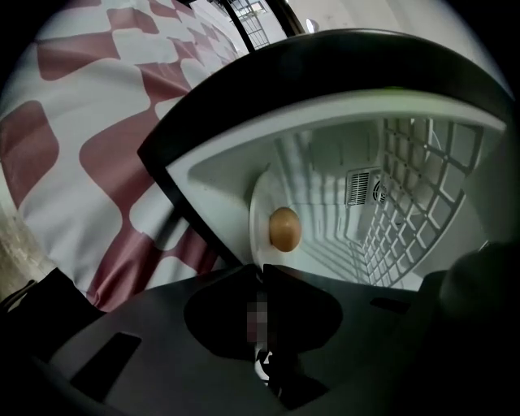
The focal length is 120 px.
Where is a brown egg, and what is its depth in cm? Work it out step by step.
Position in the image: (285, 229)
Edges: (284, 207), (284, 252)
Span in pixels = 252 - 207 = 45 px
Physical span ≈ 5.3 cm
Distance = focal length * physical span / span in pixels = 120 * 5.3 / 45 = 14.1 cm
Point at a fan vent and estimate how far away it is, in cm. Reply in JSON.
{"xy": [361, 186], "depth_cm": 23.1}
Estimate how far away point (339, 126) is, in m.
0.171
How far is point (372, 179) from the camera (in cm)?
20.9
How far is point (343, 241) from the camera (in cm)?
33.2
